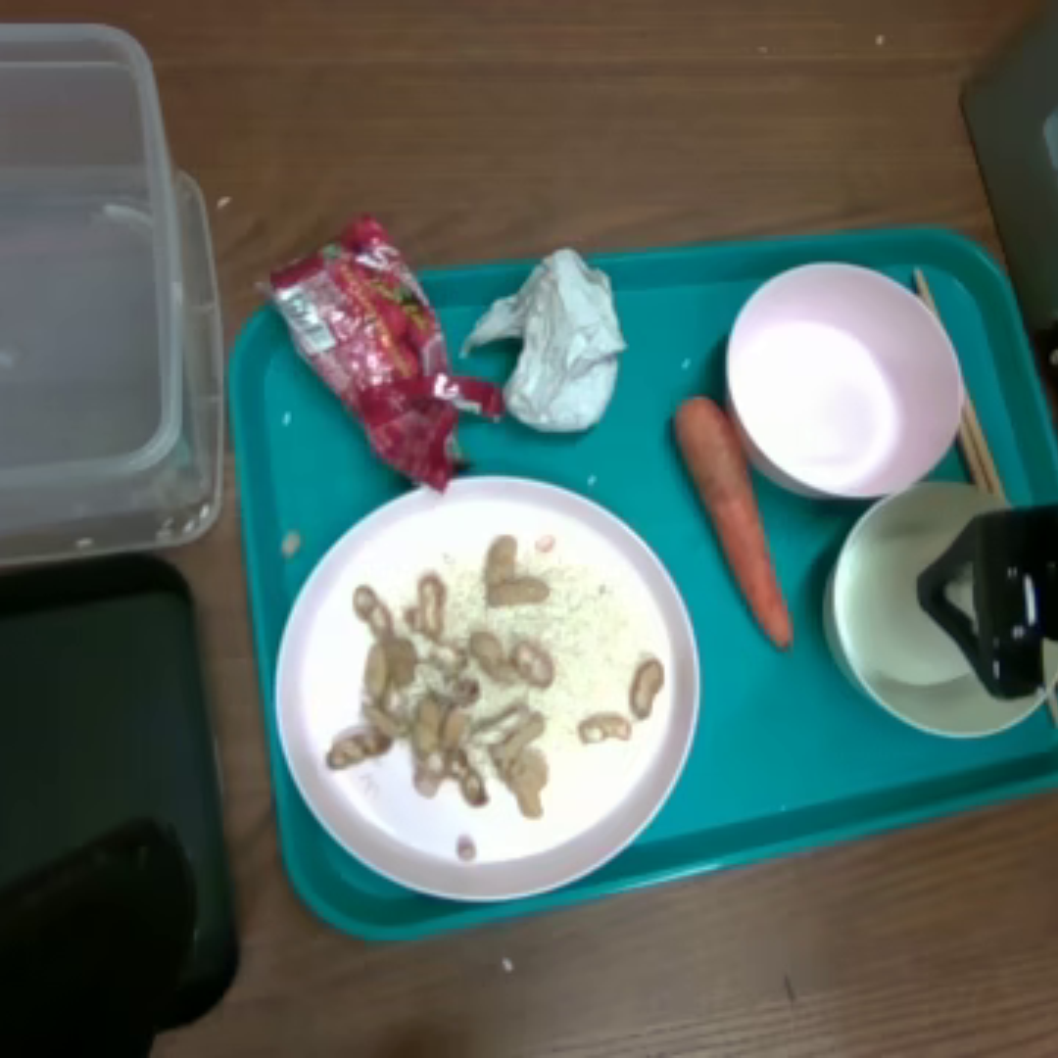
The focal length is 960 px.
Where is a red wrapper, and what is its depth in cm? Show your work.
Pixel: (348, 298)
Edge pixels: (315, 253), (460, 457)
Size in pixels = sqrt((460 - 315)^2 + (457 - 253)^2) = 250 px
True size: about 11.4 cm
Depth = focal length * true size / size in pixels = 960 * 11.4 / 250 = 43.8 cm
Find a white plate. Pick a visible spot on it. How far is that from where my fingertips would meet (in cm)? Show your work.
Where the fingertips would meet: pixel (641, 869), depth: about 9.5 cm
White plate: pixel (395, 827), depth: about 42.0 cm
Ahead = object depth - fingertip depth = 42.0 - 9.5 = 32.5 cm
Right of the fingertips: about -11.2 cm
Down from the fingertips: about 9.7 cm
Straight-line distance = sqrt(ahead^2 + right^2 + down^2) = sqrt(32.5^2 + (-11.2)^2 + 9.7^2) = 35.7 cm
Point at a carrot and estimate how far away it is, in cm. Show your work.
Pixel: (700, 427)
Edge pixels: (692, 398), (786, 648)
Size in pixels = sqrt((786 - 692)^2 + (648 - 398)^2) = 267 px
True size: about 12.9 cm
Depth = focal length * true size / size in pixels = 960 * 12.9 / 267 = 46.4 cm
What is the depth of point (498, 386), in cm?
47.3
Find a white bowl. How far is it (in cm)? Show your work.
Pixel: (839, 357)
Edge pixels: (727, 380), (959, 380)
Size in pixels = 959 - 727 = 232 px
True size: about 11.7 cm
Depth = focal length * true size / size in pixels = 960 * 11.7 / 232 = 48.4 cm
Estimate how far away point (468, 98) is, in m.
0.511
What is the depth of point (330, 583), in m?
0.429
